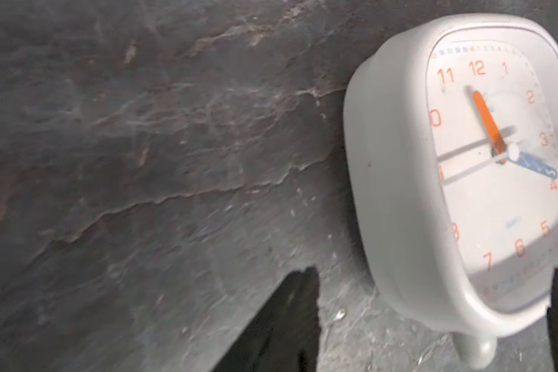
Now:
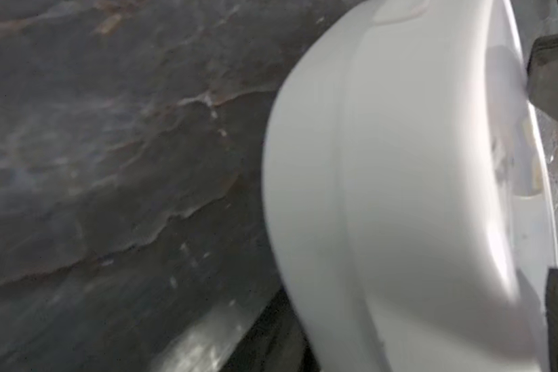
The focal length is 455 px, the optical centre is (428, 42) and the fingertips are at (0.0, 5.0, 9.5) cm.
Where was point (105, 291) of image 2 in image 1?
[254, 209]
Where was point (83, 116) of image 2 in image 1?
[243, 97]
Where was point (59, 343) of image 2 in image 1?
[229, 236]
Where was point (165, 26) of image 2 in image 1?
[288, 42]
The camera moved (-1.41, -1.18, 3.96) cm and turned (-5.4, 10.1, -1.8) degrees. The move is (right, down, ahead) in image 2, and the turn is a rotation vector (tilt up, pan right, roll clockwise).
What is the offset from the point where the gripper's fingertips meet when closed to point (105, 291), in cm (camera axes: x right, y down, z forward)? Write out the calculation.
Match in image 1: (254, 209)
Lens distortion: small
Corrected for the turn = (254, 209) rotated by (5.4, -10.1, 1.8) degrees = (157, 167)
Shift in y = 167 − 291 = -124 px
Pixels from centre = 167 − 42 = 125 px
Depth = (focal length × move down − pixels from centre × move ahead) ÷ shift = (455 × (-1.18) − 125 × 3.96) ÷ (-124) = (-536.9 − 495) ÷ (-124) = -1031.9 ÷ (-124) = 8.3 cm
Right of the camera ≈ -5.9 cm
Down from the camera ≈ 4.3 cm
Offset = (right, down, depth) − fingertips = (-5.9, 4.3, 8.3) − (0.0, 5.0, 9.5) = (-5.9, -0.7, -1.2) cm
Would closing now pinch that exact spot? no
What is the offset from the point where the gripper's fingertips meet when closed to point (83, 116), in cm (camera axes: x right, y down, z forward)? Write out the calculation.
Match in image 1: (243, 97)
Lens distortion: small
Corrected for the turn = (243, 97) rotated by (5.4, -10.1, 1.8) degrees = (142, 49)
Shift in y = 49 − 116 = -67 px
Pixels from centre = 49 − 42 = 7 px
Depth = (focal length × move down − pixels from centre × move ahead) ÷ shift = (455 × (-1.18) − 7 × 3.96) ÷ (-67) = (-536.9 − 27.72) ÷ (-67) = -564.62 ÷ (-67) = 8.4 cm
Right of the camera = (x − centre x) × depth ÷ focal length = (83 − 428) × 8.4 ÷ 455 = -6.4 cm
Down from the camera = (y − centre y) × depth ÷ focal length = (116 − 42) × 8.4 ÷ 455 = 1.4 cm
Offset = (right, down, depth) − fingertips = (-6.4, 1.4, 8.4) − (0.0, 5.0, 9.5) = (-6.4, -3.6, -1.1) cm
Would closing now pinch that exact spot? no
